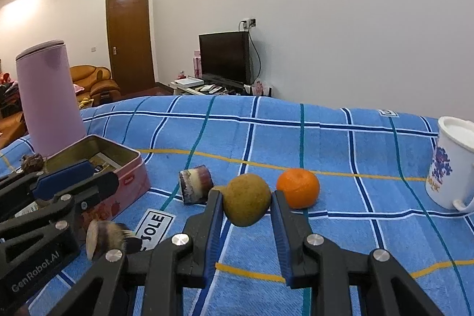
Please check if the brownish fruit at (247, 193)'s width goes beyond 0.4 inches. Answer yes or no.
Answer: Yes
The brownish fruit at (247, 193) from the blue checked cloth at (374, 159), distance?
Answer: Approximately 0.254 meters.
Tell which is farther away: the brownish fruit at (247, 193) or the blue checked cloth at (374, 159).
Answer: The blue checked cloth.
